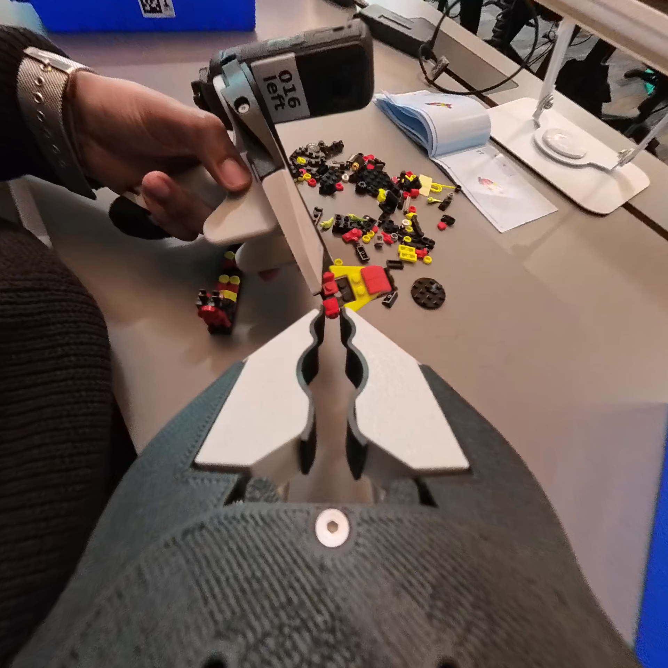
Estimate the distance from the camera to the assembly at (358, 285). Say it as you would aloud.
=> One hundred fifty-nine millimetres.
For this image, determine the depth of the point at (580, 349). Say it as you would aloud.
=> Two hundred fifty-four millimetres.
Is it the case that the black round plate at (428, 293) lies farther from the camera than the instruction booklet at (470, 144)? Yes or no?
=> No.
What's the camera's distance to the point at (90, 42)? Say it as you would aloud.
=> Three hundred fifty-three millimetres.
Tell me which of the point at (191, 105) and the point at (250, 252) sits nearer to the lens.
=> The point at (250, 252).
how far is it the black round plate at (428, 293) to the instruction booklet at (470, 144)
Say it as you would aloud.
=> Two hundred fifty-six millimetres.
